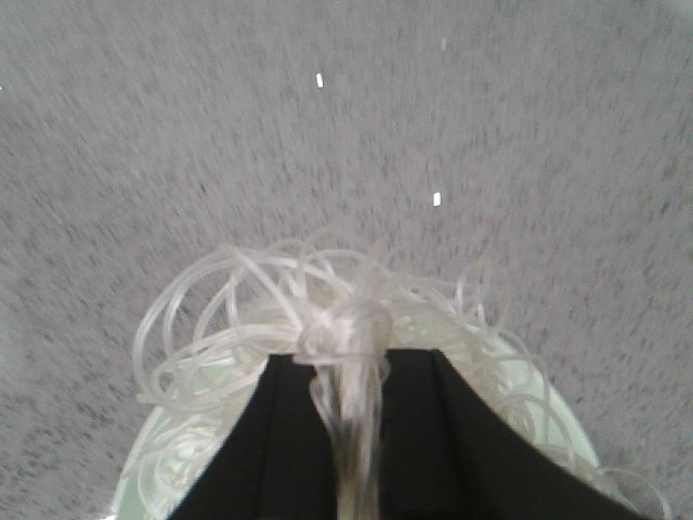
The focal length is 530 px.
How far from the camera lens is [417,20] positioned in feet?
1.310

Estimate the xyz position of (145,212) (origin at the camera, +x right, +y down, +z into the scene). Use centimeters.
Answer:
(-11.2, -2.0, 30.4)

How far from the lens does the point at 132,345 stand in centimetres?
26.0

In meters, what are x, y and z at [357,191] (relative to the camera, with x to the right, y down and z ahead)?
(0.009, -0.033, 0.309)

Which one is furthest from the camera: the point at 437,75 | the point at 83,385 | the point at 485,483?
the point at 437,75

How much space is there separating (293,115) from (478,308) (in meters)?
0.173

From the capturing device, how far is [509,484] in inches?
2.89

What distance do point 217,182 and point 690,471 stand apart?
0.270 meters

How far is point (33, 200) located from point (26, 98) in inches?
3.67

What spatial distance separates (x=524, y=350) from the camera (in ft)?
0.783

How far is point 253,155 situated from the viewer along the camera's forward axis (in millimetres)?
327

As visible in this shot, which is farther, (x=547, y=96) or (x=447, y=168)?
(x=547, y=96)

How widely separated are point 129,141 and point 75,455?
0.617 feet

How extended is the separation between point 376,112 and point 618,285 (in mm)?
175

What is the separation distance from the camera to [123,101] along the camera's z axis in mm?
356

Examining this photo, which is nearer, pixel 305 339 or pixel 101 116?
pixel 305 339

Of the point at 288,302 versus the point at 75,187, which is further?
the point at 75,187

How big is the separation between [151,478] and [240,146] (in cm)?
19.5

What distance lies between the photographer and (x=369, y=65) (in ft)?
1.218

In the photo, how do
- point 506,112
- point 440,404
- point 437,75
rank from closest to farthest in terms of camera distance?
point 440,404
point 506,112
point 437,75

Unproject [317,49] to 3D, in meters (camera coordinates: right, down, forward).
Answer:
(-0.018, -0.141, 0.383)

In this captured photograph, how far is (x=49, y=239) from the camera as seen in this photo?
0.296 metres

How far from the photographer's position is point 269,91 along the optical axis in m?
0.358
